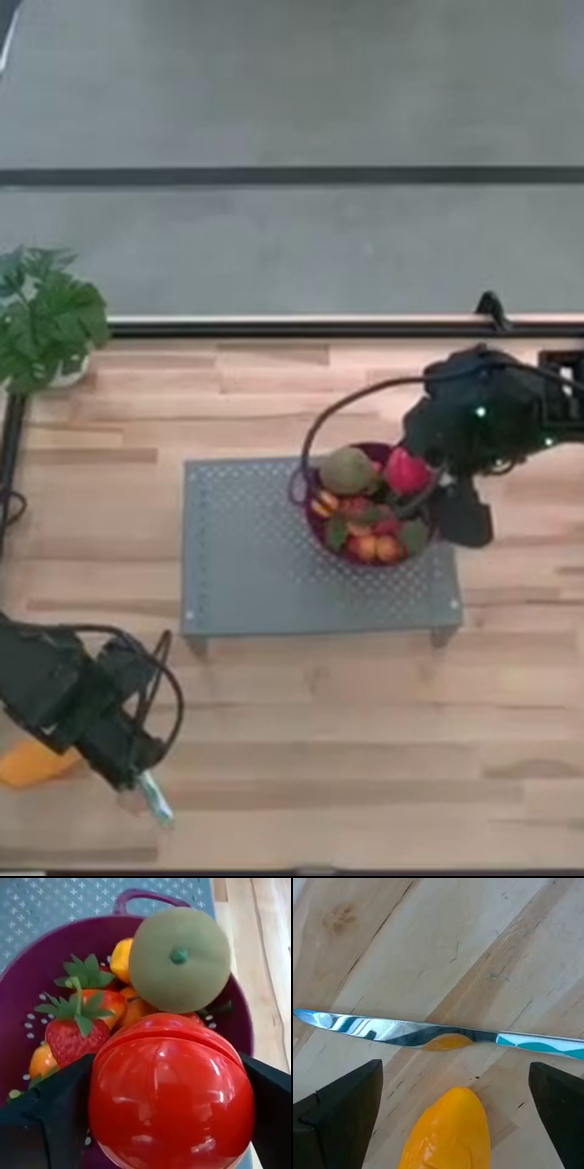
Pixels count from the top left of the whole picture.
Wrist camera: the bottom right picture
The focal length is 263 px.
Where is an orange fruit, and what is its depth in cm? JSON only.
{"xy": [446, 1130], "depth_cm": 12.5}
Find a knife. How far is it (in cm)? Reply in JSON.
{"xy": [495, 1038], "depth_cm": 14.4}
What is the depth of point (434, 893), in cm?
12.3
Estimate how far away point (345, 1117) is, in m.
0.071
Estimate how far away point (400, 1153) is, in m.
0.181
